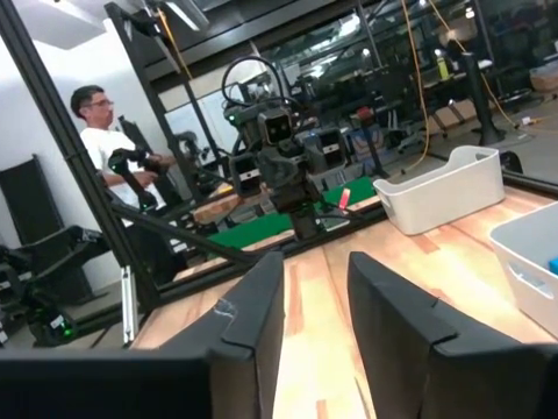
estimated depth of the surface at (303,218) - 75 centimeters.
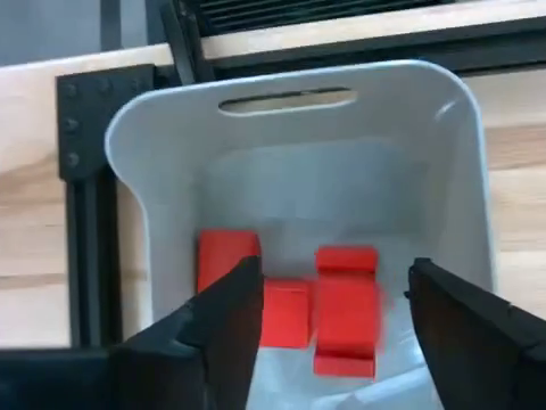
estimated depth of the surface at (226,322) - 7 centimeters.
